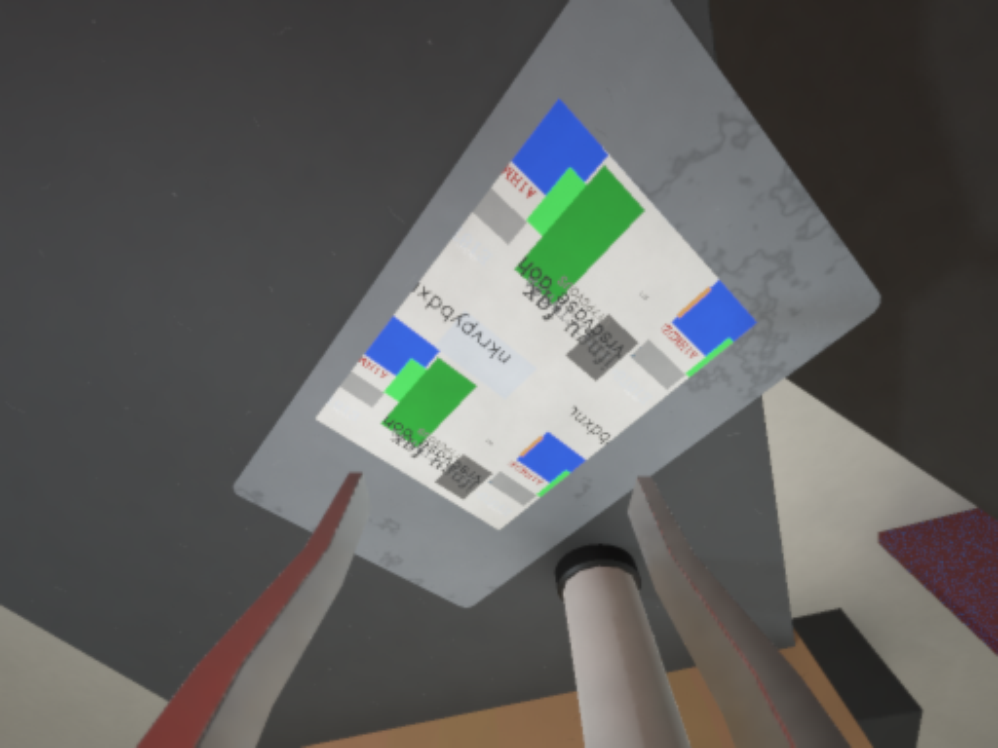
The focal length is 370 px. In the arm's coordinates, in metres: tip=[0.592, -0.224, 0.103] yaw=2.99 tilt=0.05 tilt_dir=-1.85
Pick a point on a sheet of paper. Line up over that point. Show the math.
Sheet of paper: at (537, 332)
Where the gripper would land: (500, 333)
Error right in the picture ≈ 0.028 m
Error up in the picture ≈ 0.001 m
Picture right, in the arm's axes = (cos(yaw), sin(yaw)) = (cos(2.99), sin(2.99)) = (-0.989, 0.151)
Picture up, in the arm's axes = (-sin(yaw), cos(yaw)) = (-0.151, -0.989)
Move = error right × picture right + error up × picture up = 0.028 × (-0.989, 0.151) + 0.001 × (-0.151, -0.989) = (-0.028, 0.003) m
New position = tip + move = (0.592, -0.224) + (-0.028, 0.003) = (0.564, -0.221) m
Length of the move = √((-0.028)² + 0.003²) = 0.028 m
Lined up to begin with (within 0.02 m)? 0.028 ≥ 0.02, so no
